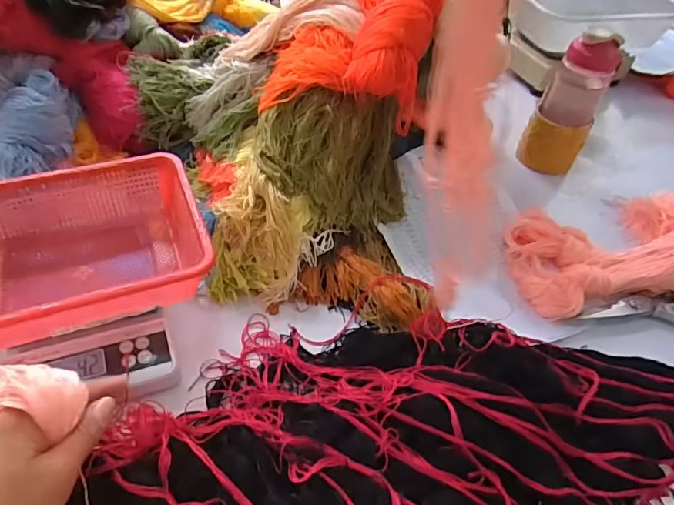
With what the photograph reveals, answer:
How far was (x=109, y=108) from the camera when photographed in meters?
0.602

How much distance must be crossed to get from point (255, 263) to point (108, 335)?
167 millimetres

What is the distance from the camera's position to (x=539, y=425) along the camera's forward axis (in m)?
0.433

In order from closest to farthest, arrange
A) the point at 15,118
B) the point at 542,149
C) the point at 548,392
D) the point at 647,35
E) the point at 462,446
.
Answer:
the point at 462,446
the point at 548,392
the point at 15,118
the point at 542,149
the point at 647,35

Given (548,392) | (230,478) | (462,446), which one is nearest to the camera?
(230,478)

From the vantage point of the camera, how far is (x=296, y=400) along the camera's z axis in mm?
440

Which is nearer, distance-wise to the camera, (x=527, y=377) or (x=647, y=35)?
(x=527, y=377)

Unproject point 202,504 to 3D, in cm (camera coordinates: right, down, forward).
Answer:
(-10.1, 18.9, 35.7)

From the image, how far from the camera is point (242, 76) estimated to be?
63.3 centimetres

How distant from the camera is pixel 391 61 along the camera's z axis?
19.97 inches

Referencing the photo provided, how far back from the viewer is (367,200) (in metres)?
0.605

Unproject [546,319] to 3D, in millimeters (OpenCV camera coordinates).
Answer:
(233, 75, 562)

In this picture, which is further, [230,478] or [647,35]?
[647,35]

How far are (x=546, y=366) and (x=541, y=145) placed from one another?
0.403 metres

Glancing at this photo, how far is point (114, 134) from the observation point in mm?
608

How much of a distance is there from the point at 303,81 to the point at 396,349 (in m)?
0.320

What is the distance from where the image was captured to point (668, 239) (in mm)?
640

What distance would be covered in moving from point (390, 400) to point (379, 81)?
32.0 cm

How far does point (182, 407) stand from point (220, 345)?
76 millimetres

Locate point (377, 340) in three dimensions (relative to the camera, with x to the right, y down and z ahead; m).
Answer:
(0.039, 0.087, 0.481)

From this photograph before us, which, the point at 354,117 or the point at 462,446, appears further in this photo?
the point at 354,117

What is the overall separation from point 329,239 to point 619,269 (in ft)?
1.139

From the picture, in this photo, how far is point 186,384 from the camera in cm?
45.4
